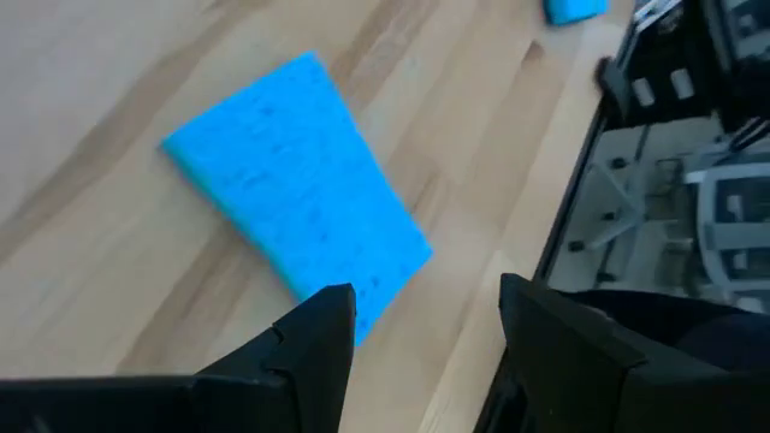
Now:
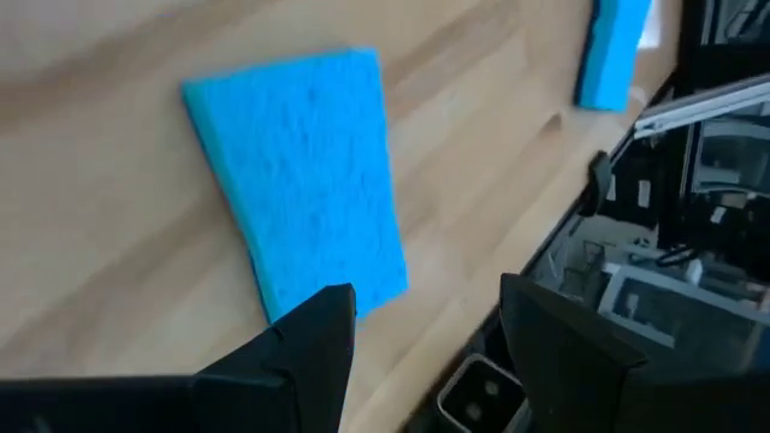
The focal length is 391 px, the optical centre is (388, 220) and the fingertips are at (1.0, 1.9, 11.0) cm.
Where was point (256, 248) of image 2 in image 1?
[272, 260]
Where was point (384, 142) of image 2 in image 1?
[353, 125]
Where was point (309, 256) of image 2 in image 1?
[322, 252]
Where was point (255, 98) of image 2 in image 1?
[222, 128]
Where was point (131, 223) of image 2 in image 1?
[163, 267]
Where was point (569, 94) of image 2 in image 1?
[539, 17]
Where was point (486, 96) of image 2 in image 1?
[448, 51]
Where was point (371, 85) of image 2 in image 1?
[321, 83]
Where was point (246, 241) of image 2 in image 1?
[263, 257]
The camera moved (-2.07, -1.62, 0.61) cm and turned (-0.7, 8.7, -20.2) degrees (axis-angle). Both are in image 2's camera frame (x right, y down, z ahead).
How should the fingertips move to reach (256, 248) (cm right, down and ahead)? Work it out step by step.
Same point in image 1: (272, 260)
Lens distortion: small
Corrected for the turn = (272, 260) rotated by (0.7, -8.7, 20.2) degrees = (199, 202)
Parallax in x = 199 - 256 = -57 px
Pixels from centre = 199 - 388 = -189 px
Depth = (focal length * move right - pixels from centre * move ahead) / parallax = (391 * (-2.07) - (-189) * 0.61) / (-57) = (-809.37 - (-115.29)) / (-57) = -694.08 / (-57) = 12.2 cm
Right of the camera = (x - centre x) * depth / focal length = (256 - 388) * 12.2 / 391 = -4.1 cm
Down from the camera = (y - centre y) * depth / focal length = (248 - 220) * 12.2 / 391 = 0.9 cm
From the fingertips = (right, down, depth) - fingertips = (-4.1, 0.9, 12.2) - (1.0, 1.9, 11.0) = (-5.1, -1.0, 1.2) cm
Between the fingers? no
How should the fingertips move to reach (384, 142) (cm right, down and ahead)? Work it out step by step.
Same point in image 1: (353, 125)
Lens distortion: small
Corrected for the turn = (353, 125) rotated by (0.7, -8.7, 20.2) degrees = (330, 101)
Parallax in x = 330 - 384 = -54 px
Pixels from centre = 330 - 388 = -58 px
Depth = (focal length * move right - pixels from centre * move ahead) / parallax = (391 * (-2.07) - (-58) * 0.61) / (-54) = (-809.37 - (-35.38)) / (-54) = -773.99 / (-54) = 14.3 cm
Right of the camera = (x - centre x) * depth / focal length = (384 - 388) * 14.3 / 391 = -0.1 cm
Down from the camera = (y - centre y) * depth / focal length = (142 - 220) * 14.3 / 391 = -2.9 cm
From the fingertips = (right, down, depth) - fingertips = (-0.1, -2.9, 14.3) - (1.0, 1.9, 11.0) = (-1.1, -4.8, 3.3) cm
Between the fingers? no
